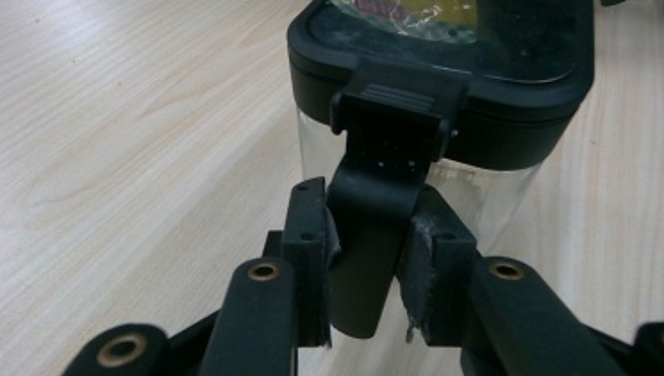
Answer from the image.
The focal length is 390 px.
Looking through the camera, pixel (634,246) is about sixteen centimetres away.
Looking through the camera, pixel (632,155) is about nineteen centimetres away.
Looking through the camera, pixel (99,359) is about five centimetres away.
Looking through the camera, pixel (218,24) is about twenty-eight centimetres away.
